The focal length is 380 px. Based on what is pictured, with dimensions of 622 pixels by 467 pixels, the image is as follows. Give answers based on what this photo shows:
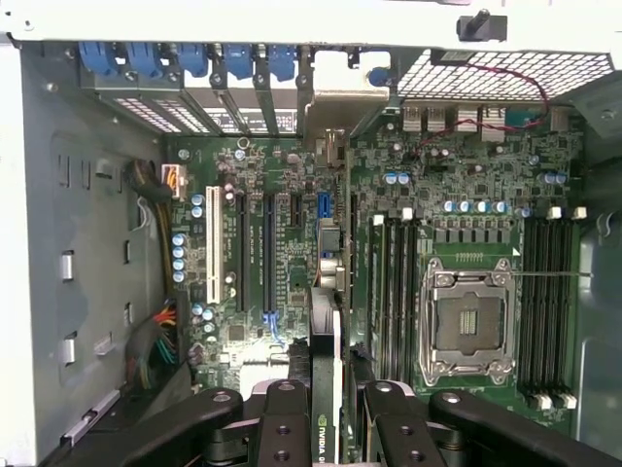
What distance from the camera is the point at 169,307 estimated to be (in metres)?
0.266

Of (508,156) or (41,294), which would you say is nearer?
(41,294)

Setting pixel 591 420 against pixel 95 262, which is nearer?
pixel 95 262

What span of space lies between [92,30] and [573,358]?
0.380 meters

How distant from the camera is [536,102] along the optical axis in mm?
258

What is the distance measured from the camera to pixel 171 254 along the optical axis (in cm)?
28.8

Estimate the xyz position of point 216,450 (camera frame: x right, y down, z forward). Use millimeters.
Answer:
(-23, 51, 92)

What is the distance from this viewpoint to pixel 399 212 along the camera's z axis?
28.5 centimetres

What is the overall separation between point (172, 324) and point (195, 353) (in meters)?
0.035

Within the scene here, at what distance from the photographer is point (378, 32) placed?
0.461ft

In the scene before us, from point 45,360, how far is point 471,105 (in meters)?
0.282

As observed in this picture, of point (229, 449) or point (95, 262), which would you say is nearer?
point (229, 449)

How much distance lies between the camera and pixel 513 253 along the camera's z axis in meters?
0.301

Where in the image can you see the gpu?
(326,331)

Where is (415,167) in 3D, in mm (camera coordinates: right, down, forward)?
(81, -54, 293)

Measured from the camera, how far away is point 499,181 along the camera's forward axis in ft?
0.976

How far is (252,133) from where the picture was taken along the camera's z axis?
28.4 cm

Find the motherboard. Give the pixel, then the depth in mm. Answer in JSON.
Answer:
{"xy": [457, 195], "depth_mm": 297}

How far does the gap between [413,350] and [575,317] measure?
135 millimetres
